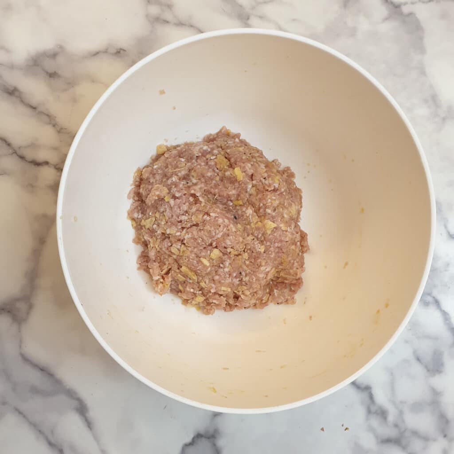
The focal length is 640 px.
How wide must the gripper open to fit around the bowl rim? Use cm. A rough figure will do. -> 24 cm
gripper aperture needed for the ground pork? Use cm. A rough figure will do. -> 12 cm
Any idea how far the ground pork at pixel (219, 225) is from the bowl rim at pixel (67, 170)? Use cm. A rough figure will do. -> 11 cm
